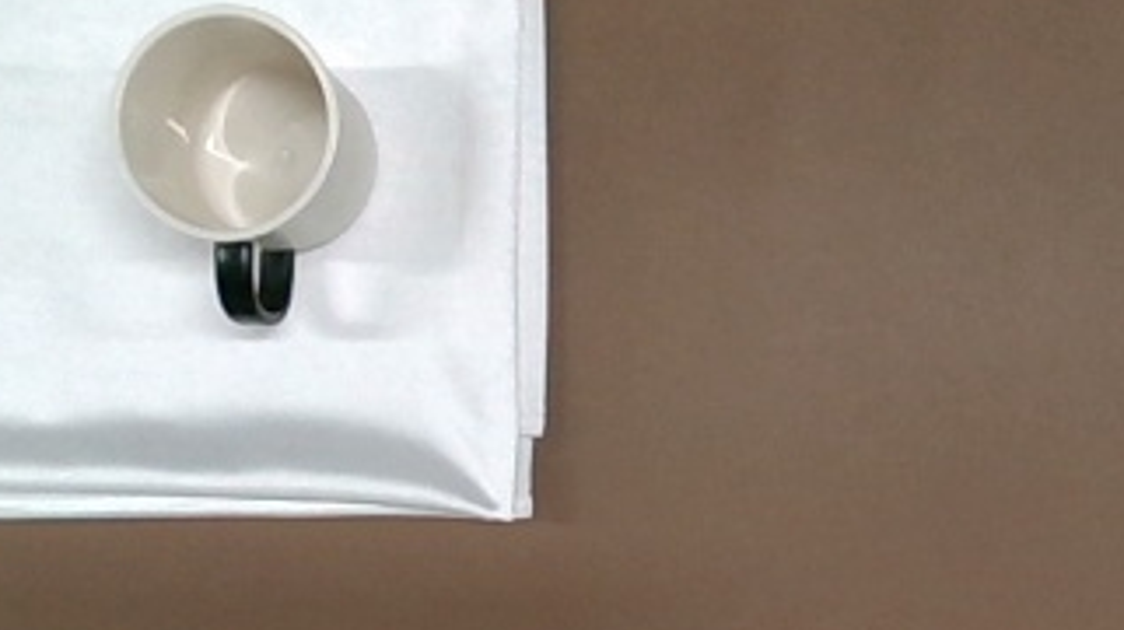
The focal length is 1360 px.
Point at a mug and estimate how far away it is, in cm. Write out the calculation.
Position in the image: (243, 141)
Endpoints: (156, 28), (320, 246)
Span in pixels = √((320 - 156)² + (246 - 28)²) = 273 px
Real span ≈ 11.4 cm
Depth = focal length · real span / span in pixels = 1360 · 11.4 / 273 = 56.8 cm
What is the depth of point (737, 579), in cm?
63.0
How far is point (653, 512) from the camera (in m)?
0.630
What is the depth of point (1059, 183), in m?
0.620
